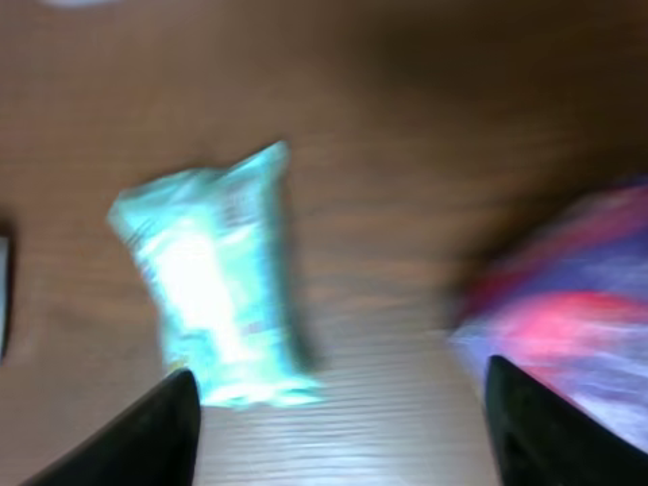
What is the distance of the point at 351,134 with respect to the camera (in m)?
0.226

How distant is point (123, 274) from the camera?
0.241 m

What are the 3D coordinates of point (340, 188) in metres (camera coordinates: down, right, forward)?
(-0.028, 0.009, 0.228)

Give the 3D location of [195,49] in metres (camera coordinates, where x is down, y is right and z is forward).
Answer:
(-0.102, -0.068, 0.230)

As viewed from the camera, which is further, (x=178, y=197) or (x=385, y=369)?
(x=385, y=369)

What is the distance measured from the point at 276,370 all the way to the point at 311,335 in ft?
0.103

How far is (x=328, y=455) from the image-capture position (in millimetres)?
237

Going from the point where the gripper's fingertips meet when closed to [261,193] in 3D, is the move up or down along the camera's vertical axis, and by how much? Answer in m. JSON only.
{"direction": "up", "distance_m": 0.058}

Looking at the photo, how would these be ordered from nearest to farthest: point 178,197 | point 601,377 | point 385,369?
point 601,377, point 178,197, point 385,369

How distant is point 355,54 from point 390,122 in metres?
0.039

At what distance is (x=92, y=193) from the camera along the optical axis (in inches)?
9.46

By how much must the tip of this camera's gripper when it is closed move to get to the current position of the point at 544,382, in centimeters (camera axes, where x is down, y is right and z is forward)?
(2.0, 8.5, 7.4)

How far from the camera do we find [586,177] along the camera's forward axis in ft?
0.710

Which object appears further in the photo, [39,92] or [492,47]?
[39,92]

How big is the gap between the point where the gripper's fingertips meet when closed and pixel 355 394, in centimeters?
14.7

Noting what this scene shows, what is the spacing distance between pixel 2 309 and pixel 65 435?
0.079m

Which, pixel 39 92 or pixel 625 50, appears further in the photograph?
pixel 39 92

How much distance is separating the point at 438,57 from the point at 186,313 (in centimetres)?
17.8

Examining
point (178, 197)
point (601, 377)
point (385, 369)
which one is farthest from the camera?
point (385, 369)

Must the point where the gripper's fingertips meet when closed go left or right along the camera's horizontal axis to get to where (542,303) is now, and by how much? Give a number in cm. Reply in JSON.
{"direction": "right", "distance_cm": 8.4}

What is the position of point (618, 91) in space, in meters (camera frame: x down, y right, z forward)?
(-0.075, 0.146, 0.213)

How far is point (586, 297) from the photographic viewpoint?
165 mm

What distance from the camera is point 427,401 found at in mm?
231

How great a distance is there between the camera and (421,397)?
23.1 centimetres

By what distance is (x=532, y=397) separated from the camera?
74 millimetres

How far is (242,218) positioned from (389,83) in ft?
0.333

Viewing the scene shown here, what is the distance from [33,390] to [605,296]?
29.4cm
